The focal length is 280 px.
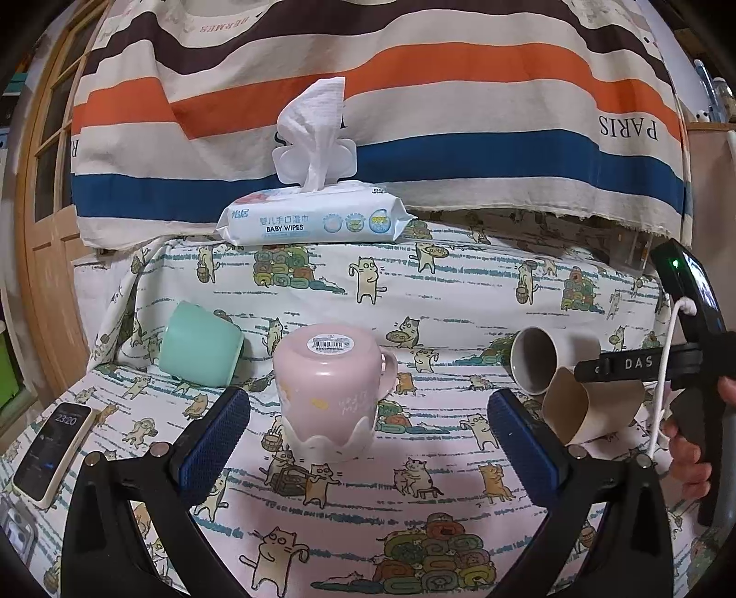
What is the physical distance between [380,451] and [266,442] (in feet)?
0.33

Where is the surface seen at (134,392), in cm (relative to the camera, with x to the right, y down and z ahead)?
(-27.7, 10.2, 24.1)

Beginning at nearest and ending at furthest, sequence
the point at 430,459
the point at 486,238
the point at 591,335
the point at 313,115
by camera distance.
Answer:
the point at 430,459
the point at 313,115
the point at 591,335
the point at 486,238

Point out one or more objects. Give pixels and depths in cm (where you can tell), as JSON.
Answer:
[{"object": "pink mug", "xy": [329, 384], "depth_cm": 17.9}, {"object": "phone", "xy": [51, 453]}, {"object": "green cup", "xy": [200, 345], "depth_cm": 26.8}]

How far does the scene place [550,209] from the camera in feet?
0.91

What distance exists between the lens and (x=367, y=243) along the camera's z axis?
312 mm

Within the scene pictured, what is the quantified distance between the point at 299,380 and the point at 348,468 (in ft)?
0.28

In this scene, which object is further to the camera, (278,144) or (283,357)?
(278,144)

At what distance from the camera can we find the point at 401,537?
5.45 inches

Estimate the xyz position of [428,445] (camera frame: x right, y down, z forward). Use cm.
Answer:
(5.4, 12.1, 22.4)

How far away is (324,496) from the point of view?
17.0cm

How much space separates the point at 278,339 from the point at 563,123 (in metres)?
0.45

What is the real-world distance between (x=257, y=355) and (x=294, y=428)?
16.7 cm

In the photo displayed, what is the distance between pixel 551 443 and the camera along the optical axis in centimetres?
6.5

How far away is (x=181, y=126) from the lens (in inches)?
9.79

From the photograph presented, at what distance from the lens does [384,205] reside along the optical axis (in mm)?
286

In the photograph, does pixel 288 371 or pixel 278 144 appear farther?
pixel 278 144

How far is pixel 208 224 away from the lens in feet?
1.10
